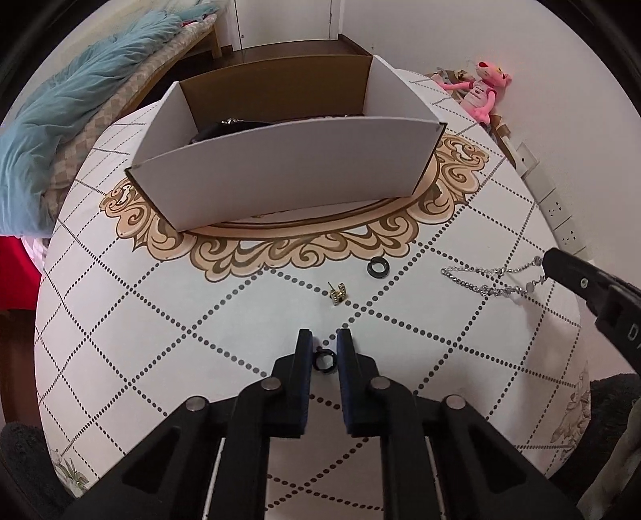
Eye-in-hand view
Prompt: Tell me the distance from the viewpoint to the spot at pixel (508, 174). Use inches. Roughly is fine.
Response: 8

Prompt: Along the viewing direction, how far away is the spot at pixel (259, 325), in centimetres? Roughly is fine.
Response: 14

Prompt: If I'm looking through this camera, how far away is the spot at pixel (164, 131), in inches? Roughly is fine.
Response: 5

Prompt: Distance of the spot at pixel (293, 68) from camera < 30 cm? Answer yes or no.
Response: yes

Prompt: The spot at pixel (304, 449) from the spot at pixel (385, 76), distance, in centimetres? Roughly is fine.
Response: 26

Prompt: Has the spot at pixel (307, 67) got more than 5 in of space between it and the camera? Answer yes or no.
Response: yes

